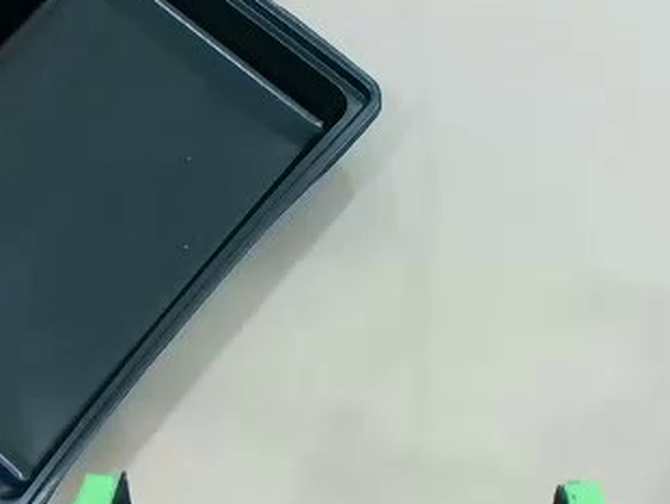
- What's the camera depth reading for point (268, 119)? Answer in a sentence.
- I'd estimate 10.9 in.
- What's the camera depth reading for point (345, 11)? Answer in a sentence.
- I'd estimate 11.5 in.
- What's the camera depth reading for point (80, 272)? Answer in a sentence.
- I'd estimate 10.1 in.
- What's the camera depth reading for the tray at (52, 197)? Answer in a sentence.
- I'd estimate 10.2 in.
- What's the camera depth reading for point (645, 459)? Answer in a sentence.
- I'd estimate 10.9 in.
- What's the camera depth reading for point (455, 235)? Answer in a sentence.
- I'd estimate 11.1 in.
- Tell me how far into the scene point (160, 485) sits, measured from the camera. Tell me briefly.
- 9.8 in or so.
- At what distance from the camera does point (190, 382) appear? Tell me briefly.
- Close to 10.1 in.
